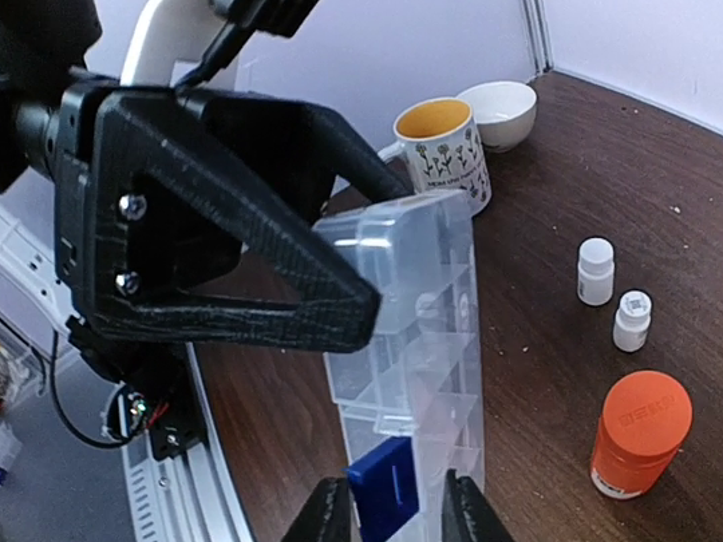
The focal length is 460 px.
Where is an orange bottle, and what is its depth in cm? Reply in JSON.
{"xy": [644, 424], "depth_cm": 20.3}
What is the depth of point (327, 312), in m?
0.097
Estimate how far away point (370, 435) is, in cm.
10.9
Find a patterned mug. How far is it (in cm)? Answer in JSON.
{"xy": [439, 146], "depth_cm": 44.2}
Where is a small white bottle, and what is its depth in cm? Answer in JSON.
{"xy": [597, 250], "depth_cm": 35.4}
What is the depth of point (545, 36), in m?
0.721
